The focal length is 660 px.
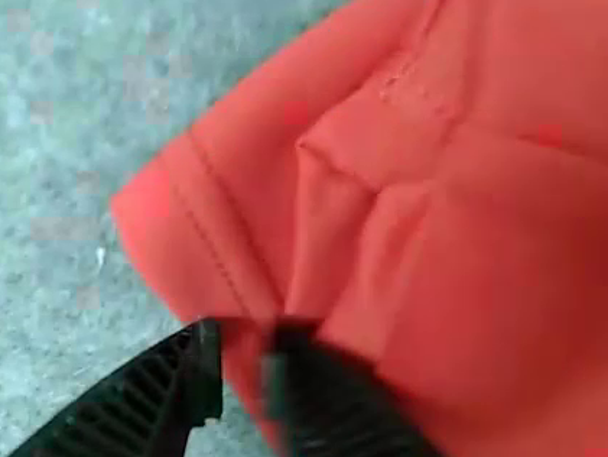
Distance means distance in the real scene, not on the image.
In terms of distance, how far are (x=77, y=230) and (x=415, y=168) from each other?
0.210 feet

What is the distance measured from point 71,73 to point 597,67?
0.09m

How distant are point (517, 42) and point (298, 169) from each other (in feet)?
0.14

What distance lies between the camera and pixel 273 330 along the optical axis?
0.407 feet

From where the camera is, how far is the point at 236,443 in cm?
14.2

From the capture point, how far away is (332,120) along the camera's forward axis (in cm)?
11.5

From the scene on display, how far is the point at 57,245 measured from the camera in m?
0.12

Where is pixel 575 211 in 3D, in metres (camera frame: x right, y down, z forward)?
(0.048, -0.003, 0.121)

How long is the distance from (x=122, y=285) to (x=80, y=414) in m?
0.03

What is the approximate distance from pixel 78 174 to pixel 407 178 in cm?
6.0

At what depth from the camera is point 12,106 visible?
4.51 inches

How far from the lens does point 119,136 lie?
11.9cm

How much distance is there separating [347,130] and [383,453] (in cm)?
5.3

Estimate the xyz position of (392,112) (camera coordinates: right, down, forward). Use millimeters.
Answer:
(15, -20, 115)

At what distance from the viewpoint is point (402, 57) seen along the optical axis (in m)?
0.11

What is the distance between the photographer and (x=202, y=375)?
11.5 centimetres

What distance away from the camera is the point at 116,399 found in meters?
0.10

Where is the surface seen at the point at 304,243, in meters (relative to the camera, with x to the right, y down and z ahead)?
(0.000, 0.003, 0.120)
